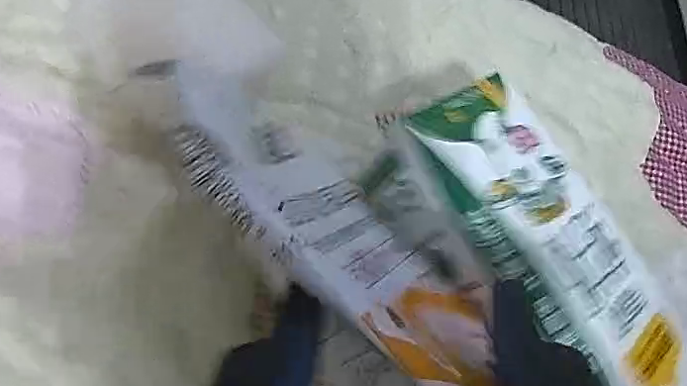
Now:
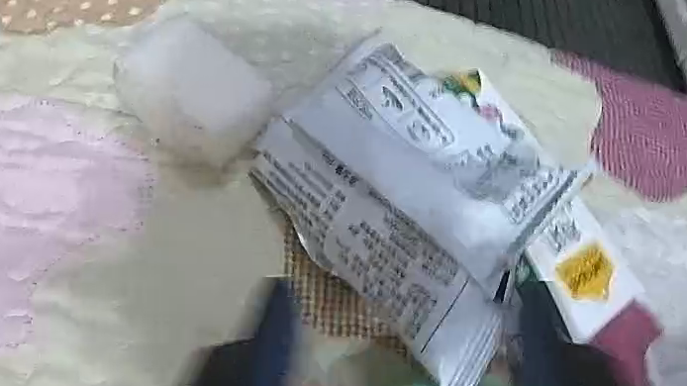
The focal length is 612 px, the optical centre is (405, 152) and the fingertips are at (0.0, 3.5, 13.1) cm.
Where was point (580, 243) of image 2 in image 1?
[645, 315]
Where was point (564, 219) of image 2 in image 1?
[616, 266]
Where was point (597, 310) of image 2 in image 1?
out of view
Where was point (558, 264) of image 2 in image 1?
[628, 350]
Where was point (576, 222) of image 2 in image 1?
[627, 269]
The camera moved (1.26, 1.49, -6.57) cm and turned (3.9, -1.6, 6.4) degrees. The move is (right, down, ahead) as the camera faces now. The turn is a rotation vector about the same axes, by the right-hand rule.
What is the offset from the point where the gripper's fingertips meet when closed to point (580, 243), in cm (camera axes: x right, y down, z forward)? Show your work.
Match in image 1: (645, 315)
Lens distortion: too large to triangulate
Depth by eye: about 22.6 cm
Right of the camera: about 6.7 cm
Down from the camera: about 3.5 cm
From the fingertips = (right, down, depth) - fingertips = (6.7, 3.5, 22.6) - (0.0, 3.5, 13.1) = (6.7, 0.0, 9.5) cm
Between the fingers? no
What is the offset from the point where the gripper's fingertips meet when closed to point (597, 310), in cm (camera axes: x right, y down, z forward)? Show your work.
Match in image 1: out of view, so can't triangulate
Depth by eye: about 21.3 cm
Right of the camera: about 7.1 cm
Down from the camera: about 5.8 cm
From the fingertips = (right, down, depth) - fingertips = (7.1, 5.8, 21.3) - (0.0, 3.5, 13.1) = (7.1, 2.3, 8.2) cm
Between the fingers? no
